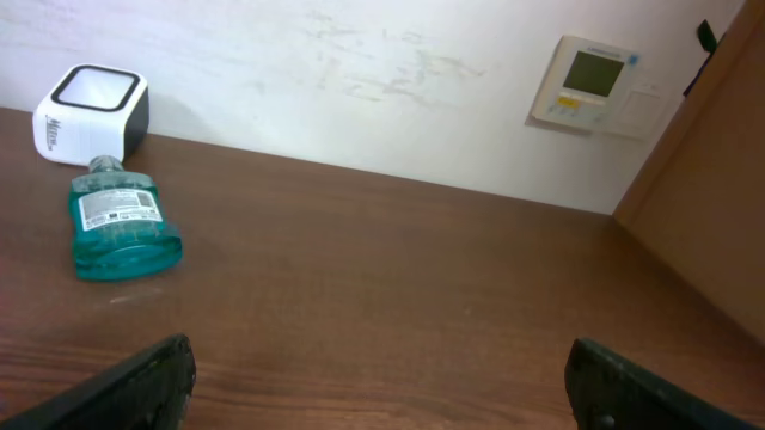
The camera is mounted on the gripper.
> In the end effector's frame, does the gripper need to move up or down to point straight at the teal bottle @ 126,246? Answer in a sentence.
In gripper coordinates, the vertical direction toward the teal bottle @ 126,246 is down.
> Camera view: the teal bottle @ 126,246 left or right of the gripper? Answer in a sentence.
Horizontally, the teal bottle @ 126,246 is offset from the gripper to the left.
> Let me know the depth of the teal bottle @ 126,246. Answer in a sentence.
The estimated depth of the teal bottle @ 126,246 from the camera is 30.8 cm.
